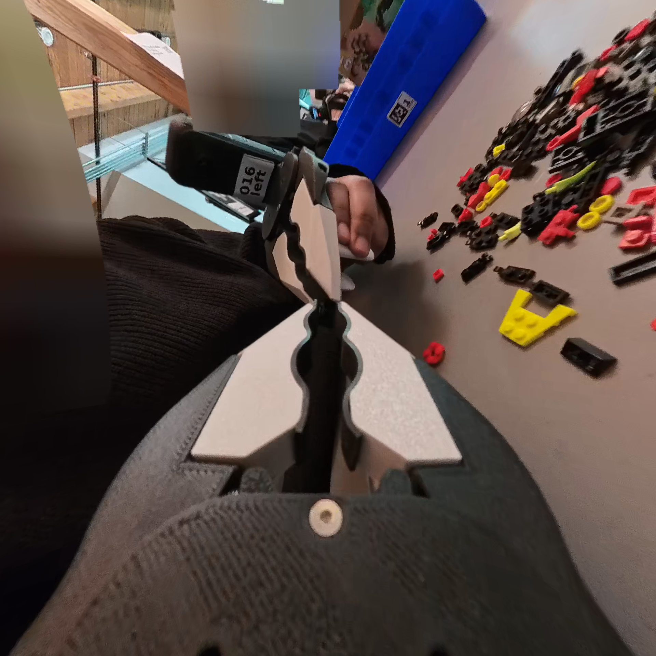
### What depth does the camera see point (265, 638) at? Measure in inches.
1.5

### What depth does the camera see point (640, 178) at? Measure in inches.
4.8

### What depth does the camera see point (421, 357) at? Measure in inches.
7.9

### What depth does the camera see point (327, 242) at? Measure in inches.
6.4

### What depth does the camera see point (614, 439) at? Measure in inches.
3.7

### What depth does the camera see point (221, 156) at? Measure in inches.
8.4

